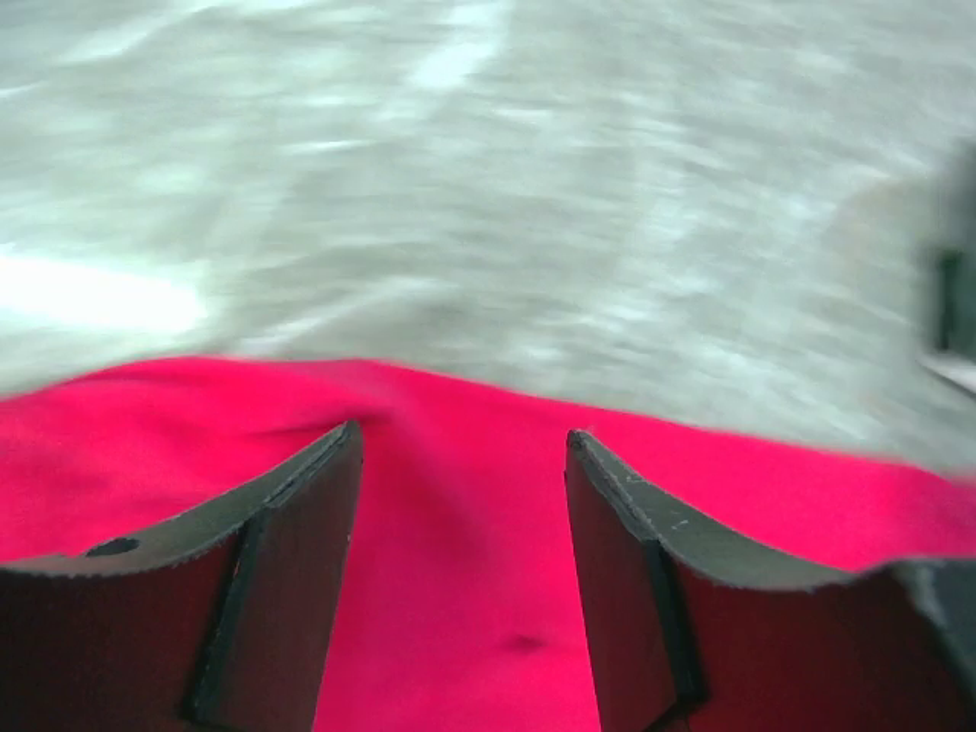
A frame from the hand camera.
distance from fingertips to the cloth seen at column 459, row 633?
I'd put it at 16.8 cm.
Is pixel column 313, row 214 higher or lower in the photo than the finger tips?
In the photo, pixel column 313, row 214 appears higher than the finger tips.
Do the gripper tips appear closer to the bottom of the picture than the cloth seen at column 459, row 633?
No.
